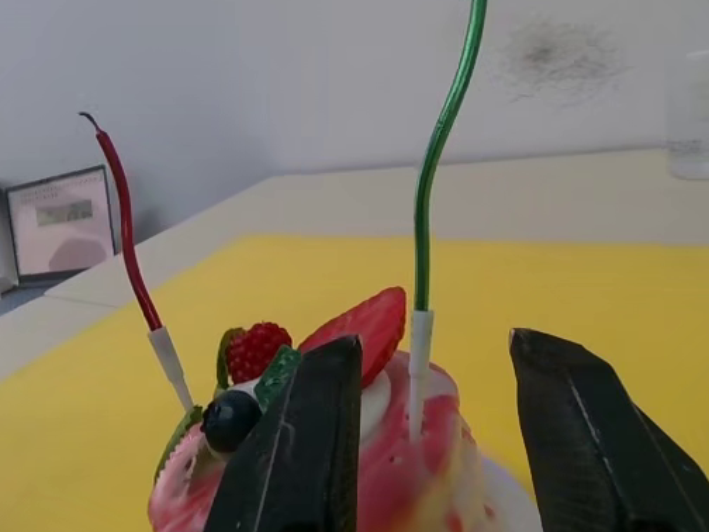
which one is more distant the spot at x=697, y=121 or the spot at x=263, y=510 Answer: I think the spot at x=697, y=121.
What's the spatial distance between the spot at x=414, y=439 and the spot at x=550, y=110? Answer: roughly 549mm
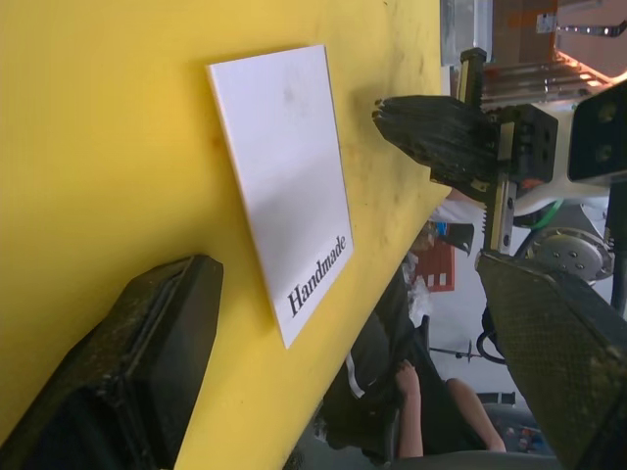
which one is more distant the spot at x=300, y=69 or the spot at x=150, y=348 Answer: I think the spot at x=300, y=69.
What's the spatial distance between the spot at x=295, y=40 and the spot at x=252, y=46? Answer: roughly 25mm
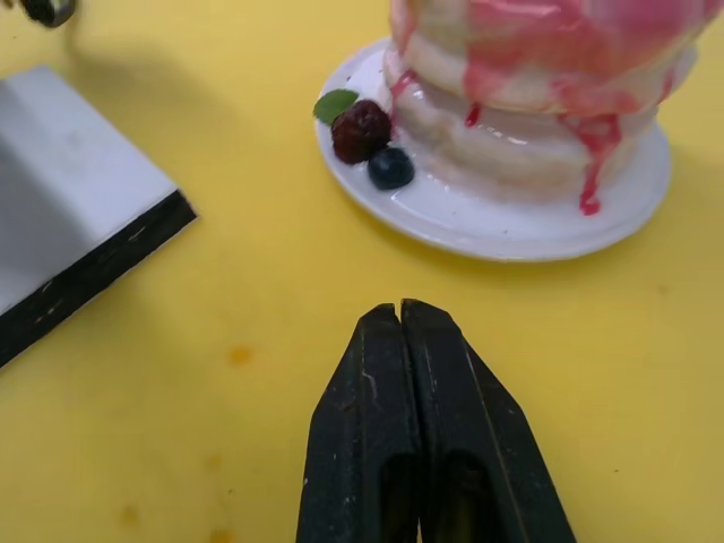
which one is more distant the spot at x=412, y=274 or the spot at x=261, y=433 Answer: I think the spot at x=412, y=274.
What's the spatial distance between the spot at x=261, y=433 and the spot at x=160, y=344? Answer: roughly 37mm
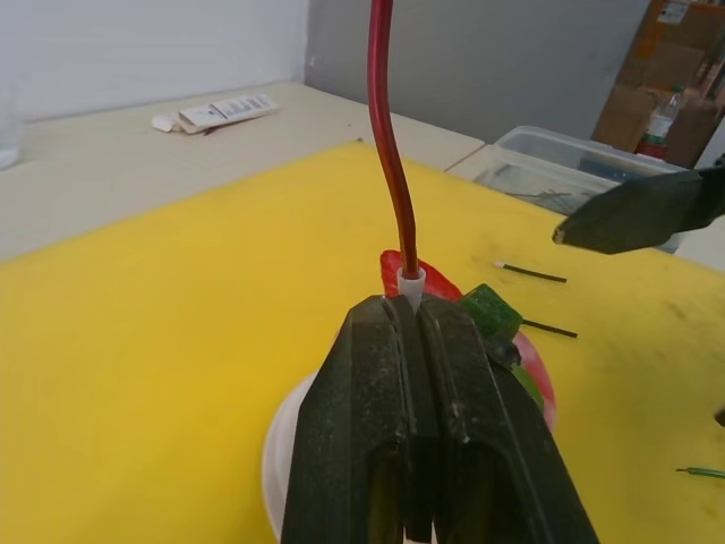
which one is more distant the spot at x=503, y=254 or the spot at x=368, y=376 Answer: I think the spot at x=503, y=254.
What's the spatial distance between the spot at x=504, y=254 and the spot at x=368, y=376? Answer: roughly 309mm
